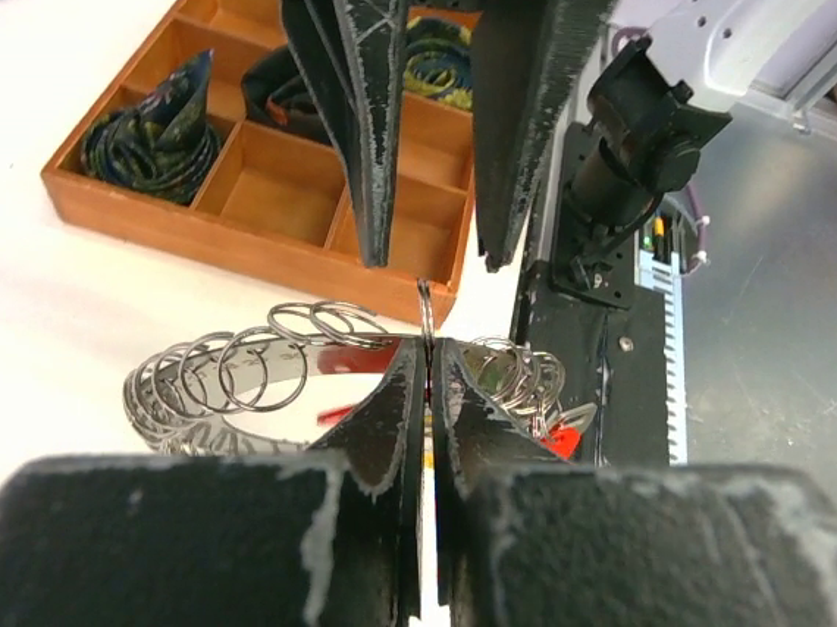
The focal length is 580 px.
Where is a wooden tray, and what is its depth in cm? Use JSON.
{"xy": [270, 216], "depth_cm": 41.0}
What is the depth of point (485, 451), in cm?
7.9
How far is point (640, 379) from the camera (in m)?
0.418
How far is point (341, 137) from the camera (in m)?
0.147
